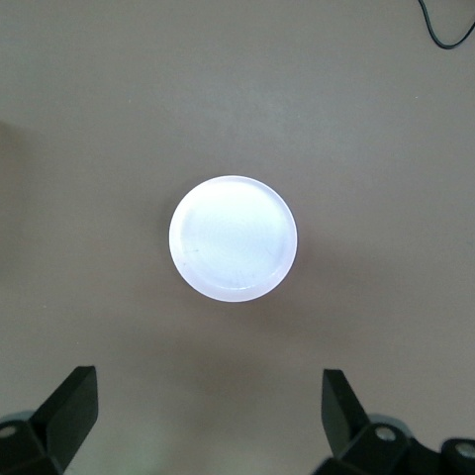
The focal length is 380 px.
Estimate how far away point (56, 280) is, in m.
0.603
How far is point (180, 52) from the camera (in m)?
0.531
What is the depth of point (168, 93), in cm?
54.1
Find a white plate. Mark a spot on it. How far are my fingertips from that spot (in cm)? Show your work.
Where the fingertips would meet: at (213, 378), depth ~ 16.4 cm
White plate: at (233, 237), depth ~ 56.2 cm
Ahead = object depth - fingertip depth = 56.2 - 16.4 = 39.8 cm
Right of the fingertips ~ 0.2 cm
Down from the fingertips ~ -6.1 cm
Distance = sqrt(ahead**2 + right**2 + down**2) = sqrt(39.8**2 + 0.2**2 + (-6.1)**2) = 40.3 cm
